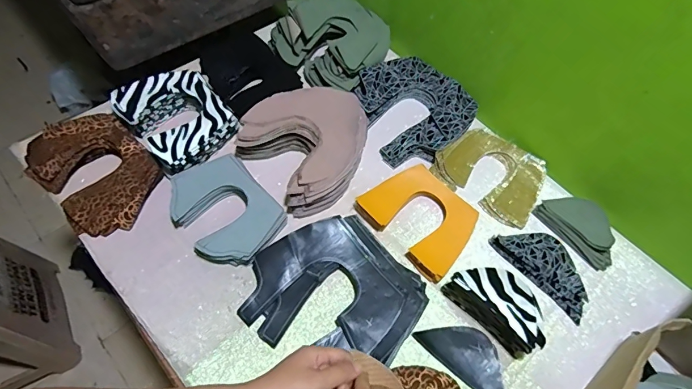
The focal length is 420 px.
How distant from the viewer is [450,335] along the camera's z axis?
0.532m

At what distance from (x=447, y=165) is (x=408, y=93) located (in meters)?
0.160

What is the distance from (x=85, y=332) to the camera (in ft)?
3.786

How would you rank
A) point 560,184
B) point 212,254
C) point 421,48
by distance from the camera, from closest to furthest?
point 212,254 → point 560,184 → point 421,48

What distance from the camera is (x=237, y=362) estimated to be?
1.650ft

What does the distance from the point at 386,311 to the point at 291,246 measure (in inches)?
5.80

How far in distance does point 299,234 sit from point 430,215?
7.77 inches

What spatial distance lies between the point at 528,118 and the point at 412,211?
0.237 m

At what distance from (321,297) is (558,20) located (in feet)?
1.570

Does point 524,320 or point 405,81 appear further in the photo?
point 405,81

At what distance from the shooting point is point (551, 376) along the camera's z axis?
1.722 feet

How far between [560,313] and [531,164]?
0.762ft

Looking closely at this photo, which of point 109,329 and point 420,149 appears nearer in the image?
point 420,149

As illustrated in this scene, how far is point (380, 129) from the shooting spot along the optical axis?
0.696 m

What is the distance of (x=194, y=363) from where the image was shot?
49.7 centimetres

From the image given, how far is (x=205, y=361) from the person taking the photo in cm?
49.9

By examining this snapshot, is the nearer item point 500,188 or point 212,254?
point 212,254

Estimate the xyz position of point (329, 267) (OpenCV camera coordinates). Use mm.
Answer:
(-21, 96, 549)

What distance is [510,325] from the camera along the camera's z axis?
48.0cm

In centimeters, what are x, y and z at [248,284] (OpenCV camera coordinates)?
(-13.0, 11.9, 55.3)

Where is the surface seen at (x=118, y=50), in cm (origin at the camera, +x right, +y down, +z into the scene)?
(-40.4, -25.6, 74.2)

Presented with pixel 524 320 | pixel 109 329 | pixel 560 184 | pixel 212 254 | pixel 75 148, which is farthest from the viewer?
pixel 109 329

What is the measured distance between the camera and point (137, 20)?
778 mm
